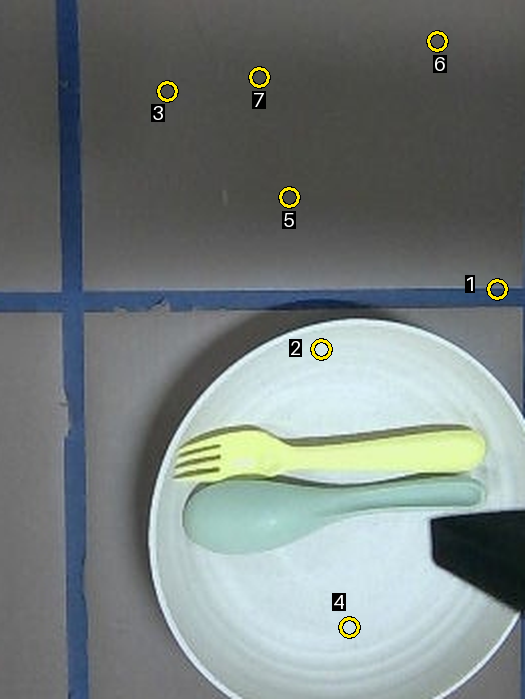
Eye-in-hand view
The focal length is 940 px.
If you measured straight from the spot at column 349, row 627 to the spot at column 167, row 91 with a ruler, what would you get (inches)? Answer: approx 11.1 inches
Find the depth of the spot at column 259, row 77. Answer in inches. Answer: Roughly 17.6 inches.
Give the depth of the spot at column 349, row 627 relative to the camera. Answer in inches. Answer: I'd say 19.0 inches.
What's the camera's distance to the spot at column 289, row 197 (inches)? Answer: That's 18.0 inches.
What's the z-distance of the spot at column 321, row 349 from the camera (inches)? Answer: The camera is 18.2 inches from the spot at column 321, row 349.
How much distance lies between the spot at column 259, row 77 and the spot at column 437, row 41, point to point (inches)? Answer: Around 3.8 inches.
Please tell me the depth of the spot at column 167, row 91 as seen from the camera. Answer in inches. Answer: Estimated at 17.2 inches.
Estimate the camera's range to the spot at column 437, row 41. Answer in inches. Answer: The spot at column 437, row 41 sits about 18.5 inches away.
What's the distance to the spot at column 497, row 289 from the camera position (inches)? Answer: Maybe 19.4 inches.
